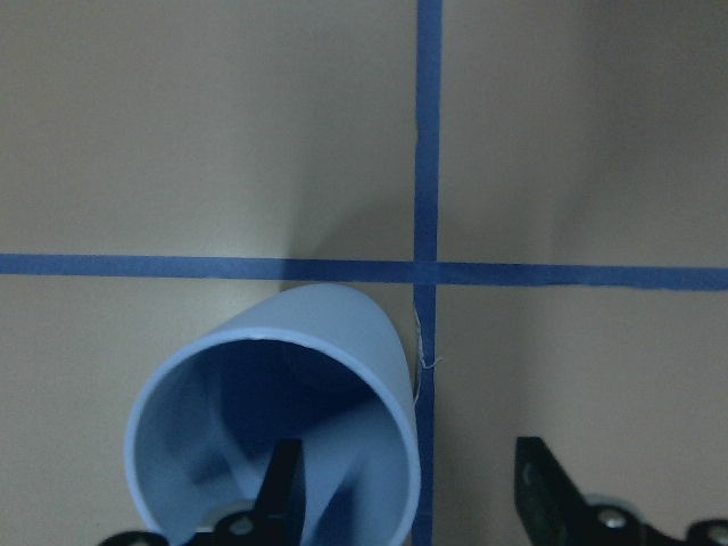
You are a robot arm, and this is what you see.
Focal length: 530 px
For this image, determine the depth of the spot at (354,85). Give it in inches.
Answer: 8.6 in
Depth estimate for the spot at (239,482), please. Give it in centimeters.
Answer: 17.9 cm
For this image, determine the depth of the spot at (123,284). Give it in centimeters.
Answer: 24.6 cm
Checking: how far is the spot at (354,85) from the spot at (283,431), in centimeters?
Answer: 14.4 cm
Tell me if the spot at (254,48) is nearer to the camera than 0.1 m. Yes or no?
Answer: no
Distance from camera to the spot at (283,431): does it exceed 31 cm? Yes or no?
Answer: no
